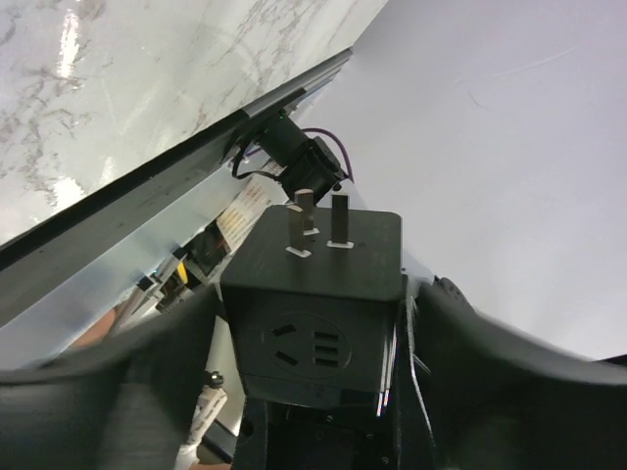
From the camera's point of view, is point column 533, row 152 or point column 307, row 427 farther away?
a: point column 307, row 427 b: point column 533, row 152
b
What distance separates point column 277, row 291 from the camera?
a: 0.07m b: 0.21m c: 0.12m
c
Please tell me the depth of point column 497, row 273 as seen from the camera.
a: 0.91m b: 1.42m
a
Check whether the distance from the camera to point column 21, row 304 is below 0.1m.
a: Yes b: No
b
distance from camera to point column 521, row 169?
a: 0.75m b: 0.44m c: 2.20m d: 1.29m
a
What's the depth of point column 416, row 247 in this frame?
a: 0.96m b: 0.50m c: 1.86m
a
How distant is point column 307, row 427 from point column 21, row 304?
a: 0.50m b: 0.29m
b
